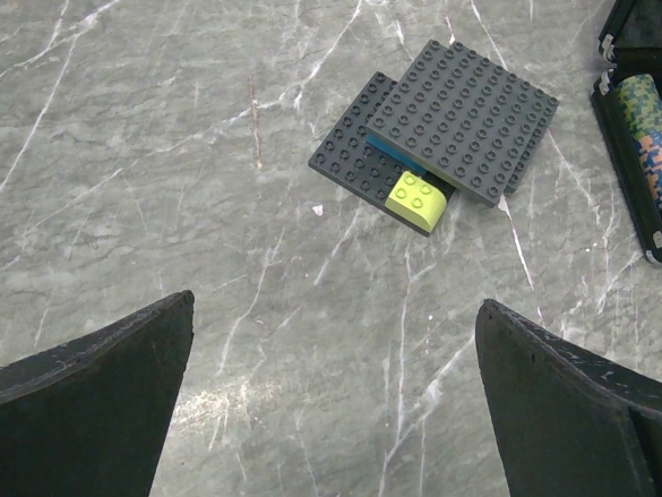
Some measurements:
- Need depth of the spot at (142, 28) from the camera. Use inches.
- 19.2 in
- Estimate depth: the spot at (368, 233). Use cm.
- 43.6 cm
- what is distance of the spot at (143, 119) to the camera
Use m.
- 0.453 m
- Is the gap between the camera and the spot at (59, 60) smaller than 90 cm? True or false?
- true
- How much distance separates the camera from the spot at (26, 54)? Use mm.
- 464 mm
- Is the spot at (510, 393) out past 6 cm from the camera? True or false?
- true
